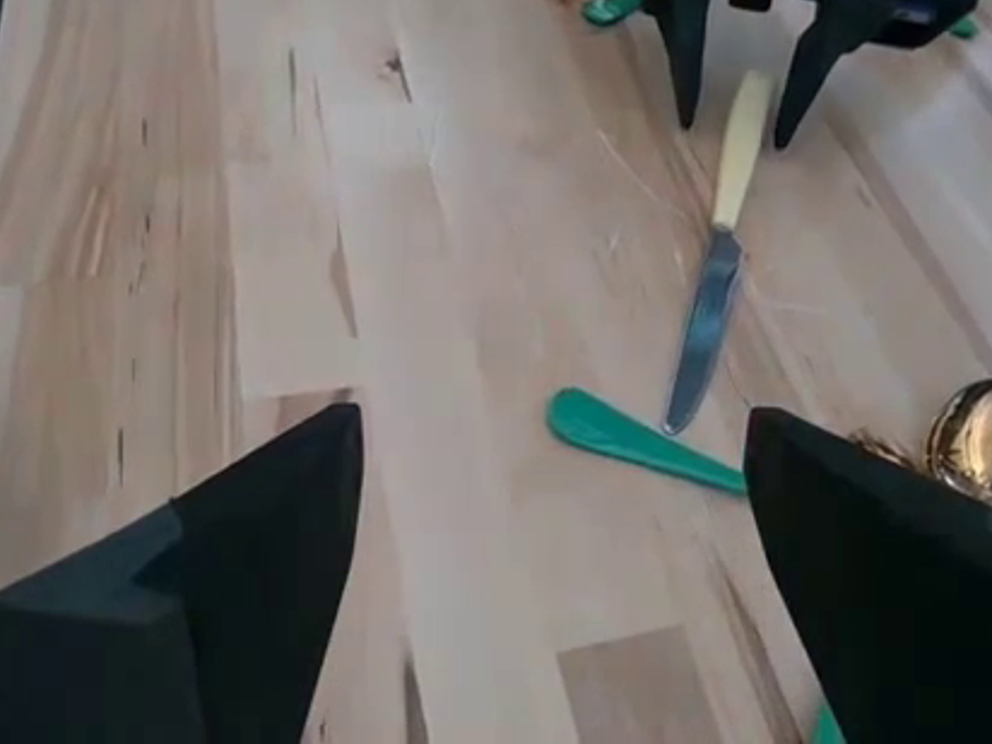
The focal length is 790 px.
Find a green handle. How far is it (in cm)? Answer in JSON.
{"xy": [646, 439], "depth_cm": 29.0}
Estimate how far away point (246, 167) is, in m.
0.337
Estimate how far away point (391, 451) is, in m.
0.274
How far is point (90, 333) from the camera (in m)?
0.281
